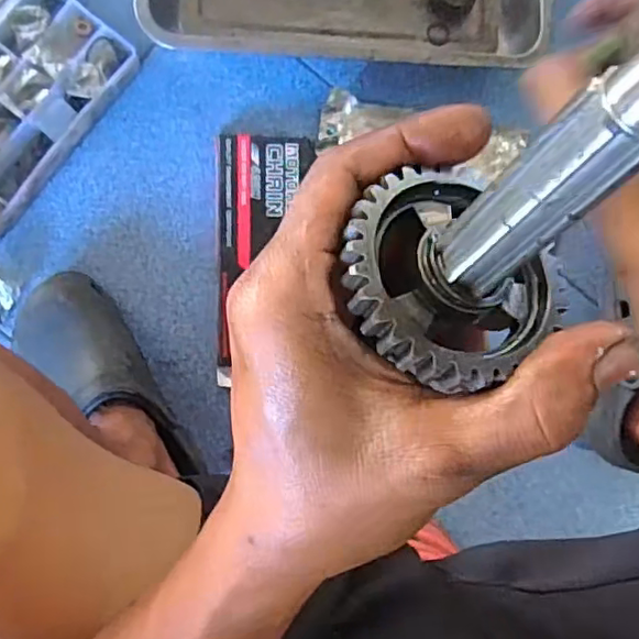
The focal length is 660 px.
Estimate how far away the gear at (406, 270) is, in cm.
17.4
